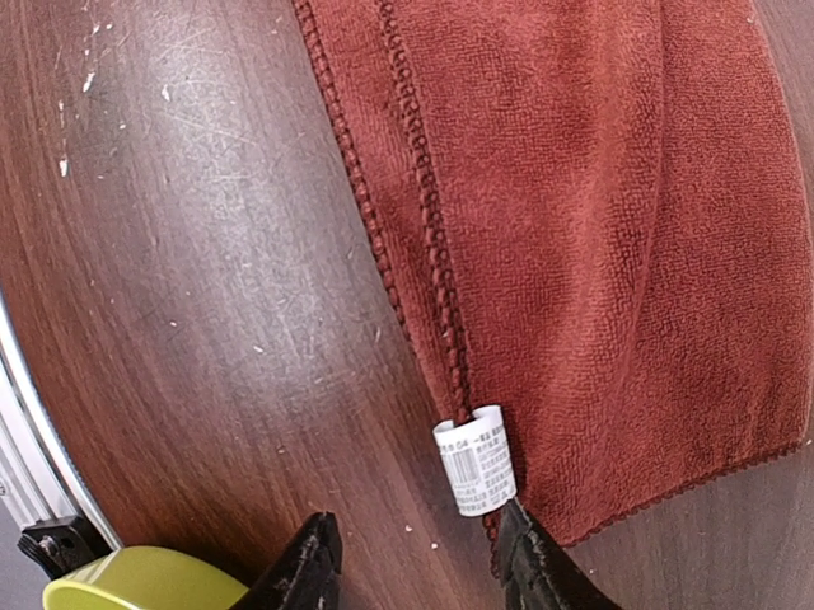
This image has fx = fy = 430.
Tell me how far into the scene the rust-red towel sits, measured from the camera.
Answer: 4.3 in
How wide is the small white tag from the gripper's point of view?
Answer: 0.7 in
